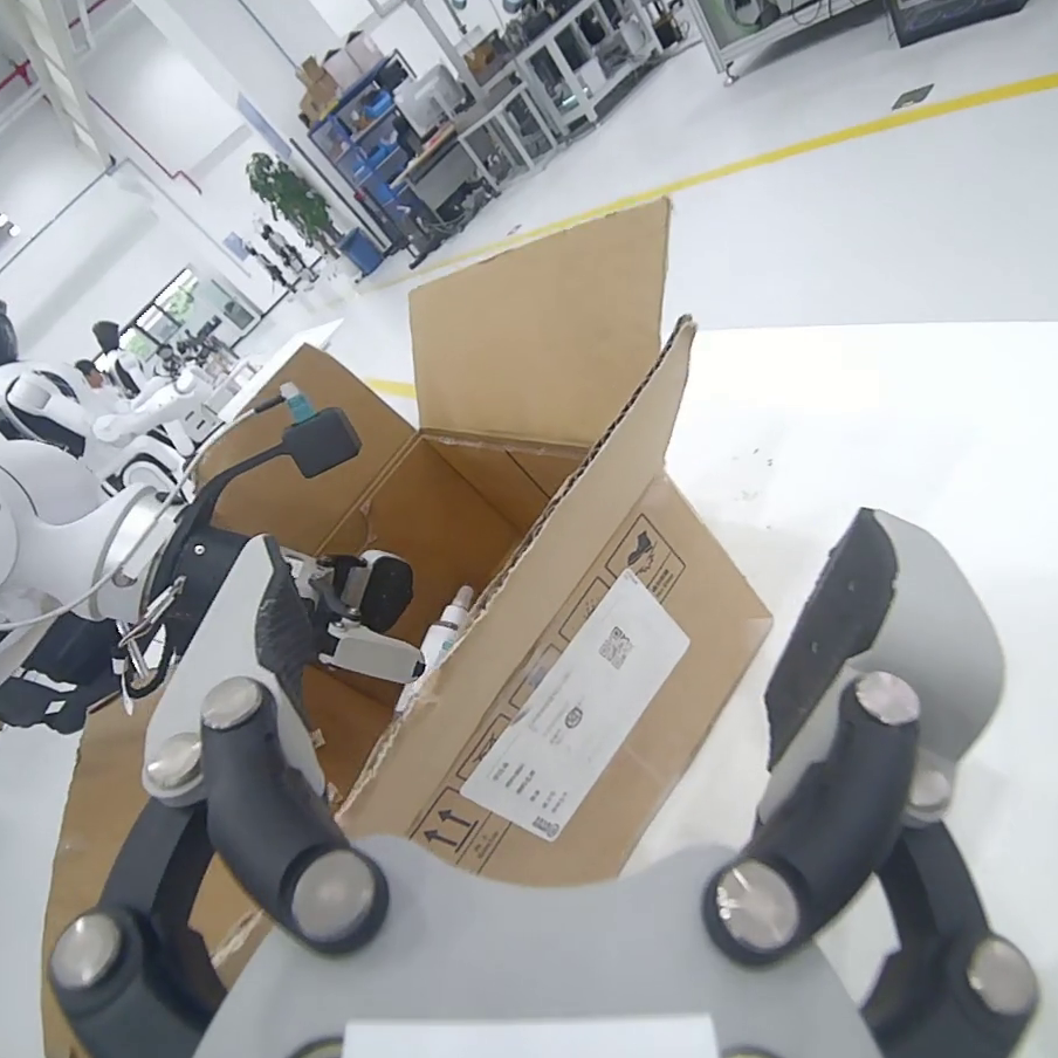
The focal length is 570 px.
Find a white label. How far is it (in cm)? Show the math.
Position in the image: (545, 763)
Edges: (505, 817), (662, 606)
Apparent span = sqrt((662 - 505)^2 + (817 - 606)^2) = 263 px
Physical span: about 12.6 cm
Depth = focal length * physical span / apparent span = 570 * 12.6 / 263 = 27.3 cm
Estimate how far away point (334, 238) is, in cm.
614.2
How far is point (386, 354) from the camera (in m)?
4.05
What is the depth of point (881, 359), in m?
0.44
